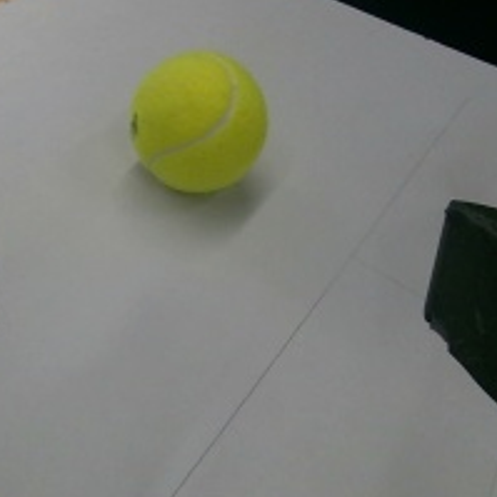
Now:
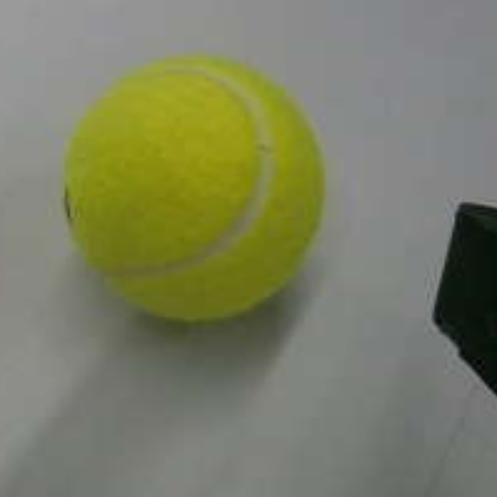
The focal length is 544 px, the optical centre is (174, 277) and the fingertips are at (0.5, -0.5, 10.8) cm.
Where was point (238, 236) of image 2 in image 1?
[223, 126]
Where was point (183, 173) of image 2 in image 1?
[196, 95]
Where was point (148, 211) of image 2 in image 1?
[179, 113]
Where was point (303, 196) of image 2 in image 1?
[253, 112]
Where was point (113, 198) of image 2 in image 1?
[161, 110]
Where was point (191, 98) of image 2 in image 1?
[199, 63]
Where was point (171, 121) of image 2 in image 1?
[190, 73]
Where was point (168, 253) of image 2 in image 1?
[189, 135]
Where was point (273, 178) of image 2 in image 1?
[238, 100]
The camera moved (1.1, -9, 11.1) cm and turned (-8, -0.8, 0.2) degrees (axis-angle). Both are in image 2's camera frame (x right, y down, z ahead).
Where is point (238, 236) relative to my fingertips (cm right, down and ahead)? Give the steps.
Match in image 1: (223, 126)
Lens distortion: small
Corrected for the turn = (223, 126) rotated by (8, 0.8, -0.2) degrees = (233, 40)
Shift in y = 40 - 236 = -196 px
Pixels from centre = 40 - 277 = -237 px
Depth = (focal length * move down - pixels from centre * move ahead) / shift = (544 * (-9) - (-237) * 11.1) / (-196) = (-4896 - (-2630.7)) / (-196) = -2265.3 / (-196) = 11.6 cm
Right of the camera = (x - centre x) * depth / focal length = (238 - 174) * 11.6 / 544 = 1.4 cm
Down from the camera = (y - centre y) * depth / focal length = (236 - 277) * 11.6 / 544 = -0.9 cm
From the fingertips = (right, down, depth) - fingertips = (1.4, -0.9, 11.6) - (0.5, -0.5, 10.8) = (0.9, -0.4, 0.8) cm
Would closing now pinch that exact spot? maybe
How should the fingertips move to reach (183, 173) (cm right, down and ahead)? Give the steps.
Match in image 1: (196, 95)
Lens distortion: small
Corrected for the turn = (196, 95) rotated by (8, 0.8, -0.2) degrees = (204, 6)
Shift in y = 6 - 173 = -167 px
Pixels from centre = 6 - 277 = -271 px
Depth = (focal length * move down - pixels from centre * move ahead) / shift = (544 * (-9) - (-271) * 11.1) / (-167) = (-4896 - (-3008.1)) / (-167) = -1887.9 / (-167) = 11.3 cm
Right of the camera = (x - centre x) * depth / focal length = (183 - 174) * 11.3 / 544 = 0.2 cm
Down from the camera = (y - centre y) * depth / focal length = (173 - 277) * 11.3 / 544 = -2.2 cm
From the fingertips = (right, down, depth) - fingertips = (0.2, -2.2, 11.3) - (0.5, -0.5, 10.8) = (-0.3, -1.7, 0.5) cm
Would closing now pinch that exact spot? maybe
